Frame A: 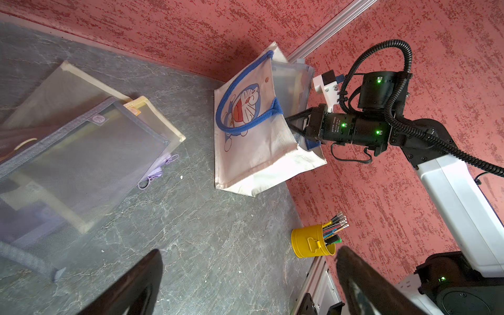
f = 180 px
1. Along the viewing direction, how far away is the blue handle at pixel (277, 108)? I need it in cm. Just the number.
34.1
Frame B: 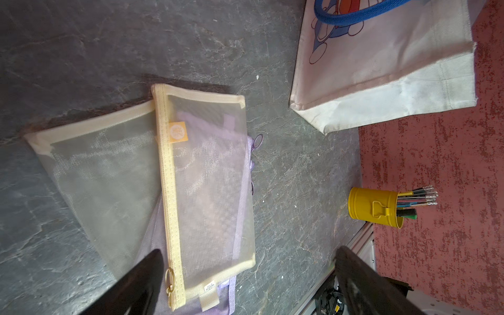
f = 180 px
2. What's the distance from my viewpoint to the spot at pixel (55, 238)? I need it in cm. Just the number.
15.1
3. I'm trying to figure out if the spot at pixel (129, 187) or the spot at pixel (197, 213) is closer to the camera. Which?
spot at pixel (129, 187)
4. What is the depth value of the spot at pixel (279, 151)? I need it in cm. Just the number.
33.9
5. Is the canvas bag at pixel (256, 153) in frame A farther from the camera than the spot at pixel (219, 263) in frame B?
Yes.
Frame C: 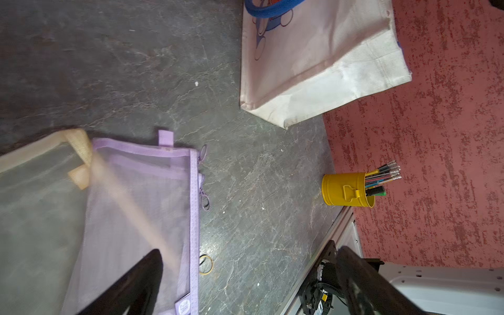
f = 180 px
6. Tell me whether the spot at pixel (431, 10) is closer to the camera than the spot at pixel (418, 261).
Yes.
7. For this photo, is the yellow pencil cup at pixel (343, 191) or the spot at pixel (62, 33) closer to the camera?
spot at pixel (62, 33)
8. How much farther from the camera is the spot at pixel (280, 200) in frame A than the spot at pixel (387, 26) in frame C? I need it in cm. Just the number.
47.9
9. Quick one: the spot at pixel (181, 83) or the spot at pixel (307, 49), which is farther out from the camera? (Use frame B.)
spot at pixel (307, 49)
